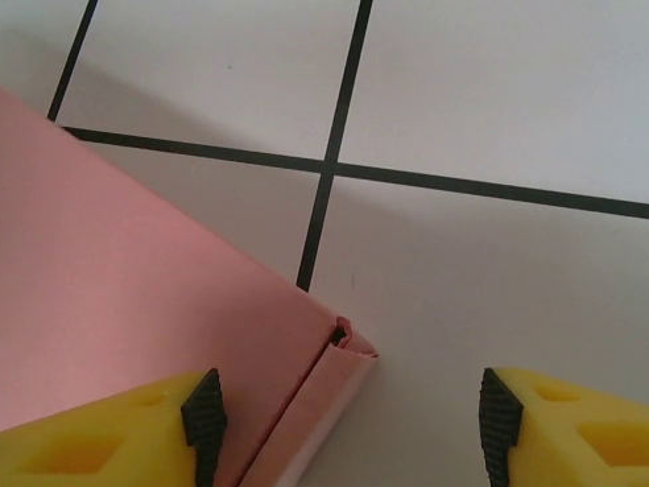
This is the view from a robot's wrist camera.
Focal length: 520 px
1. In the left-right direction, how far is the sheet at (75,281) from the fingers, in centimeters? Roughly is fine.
6 to the left
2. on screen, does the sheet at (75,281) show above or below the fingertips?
above
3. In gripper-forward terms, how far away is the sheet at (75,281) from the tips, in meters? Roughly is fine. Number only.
0.03
